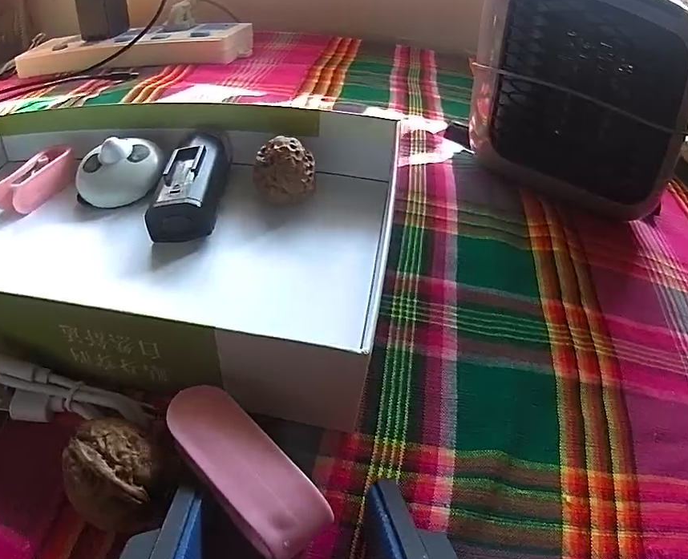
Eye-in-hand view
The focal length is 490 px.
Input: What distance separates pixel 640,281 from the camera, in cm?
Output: About 21.2 cm.
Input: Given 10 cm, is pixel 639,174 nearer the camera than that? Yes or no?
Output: No.
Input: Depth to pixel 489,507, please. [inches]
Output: About 4.8 in.
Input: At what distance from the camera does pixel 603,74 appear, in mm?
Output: About 200 mm.
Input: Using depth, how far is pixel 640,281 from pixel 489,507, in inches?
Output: About 6.0 in.
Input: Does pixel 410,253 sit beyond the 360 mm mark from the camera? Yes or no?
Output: No.
